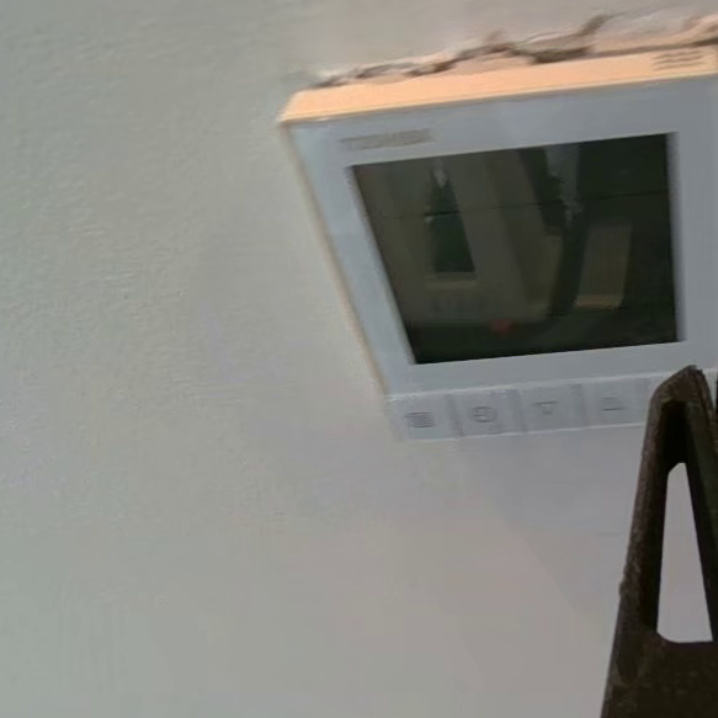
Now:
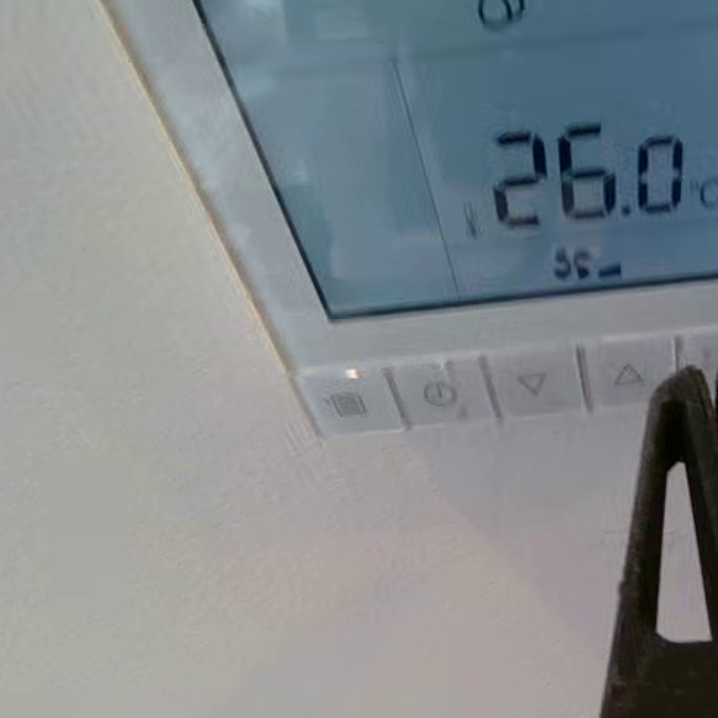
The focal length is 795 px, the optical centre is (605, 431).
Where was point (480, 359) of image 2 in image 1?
[513, 390]
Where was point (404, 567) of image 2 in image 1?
[449, 545]
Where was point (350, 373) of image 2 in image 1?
[424, 398]
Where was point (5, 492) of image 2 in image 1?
[168, 478]
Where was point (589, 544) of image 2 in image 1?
[587, 532]
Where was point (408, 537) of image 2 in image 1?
[453, 522]
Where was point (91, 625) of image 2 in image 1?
[211, 584]
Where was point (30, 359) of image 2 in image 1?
[203, 384]
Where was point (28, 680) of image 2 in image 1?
[157, 629]
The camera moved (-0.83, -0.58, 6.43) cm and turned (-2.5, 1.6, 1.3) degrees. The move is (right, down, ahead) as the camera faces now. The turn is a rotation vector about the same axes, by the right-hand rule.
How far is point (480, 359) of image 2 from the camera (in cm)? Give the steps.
Match in image 1: (513, 390)
Lens distortion: small
Corrected for the turn = (513, 390) rotated by (2.5, -1.6, -1.3) degrees = (489, 357)
Shift in x = 489 - 480 = 9 px, too small to triangulate
Depth ~ 12.9 cm
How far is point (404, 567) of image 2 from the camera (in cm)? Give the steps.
Match in image 1: (449, 545)
Lens distortion: small
Corrected for the turn = (449, 545) rotated by (2.5, -1.6, -1.3) degrees = (429, 514)
Shift in y = 514 - 567 = -53 px
Pixels from centre = 514 - 431 = 83 px
Depth = (focal length * move down - pixels from centre * move ahead) / shift = (795 * (-0.58) - 83 * 6.43) / (-53) = (-461.1 - 533.69) / (-53) = -994.79 / (-53) = 18.8 cm
